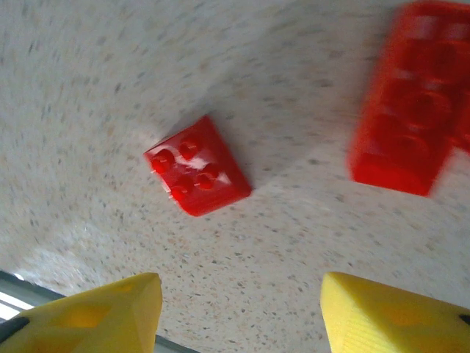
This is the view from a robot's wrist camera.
Q: To protect a centred gripper from the longer red lego @ (411,99), on which side should a bumper pad go, right or left?
A: Right
Q: If the picture were flipped upside down, would the small red lego @ (197,176) be above the longer red lego @ (411,99)?
A: Yes
Q: If this photo were rotated a quarter turn clockwise, would the small red lego @ (197,176) end up above or below the longer red lego @ (411,99)?
A: Above
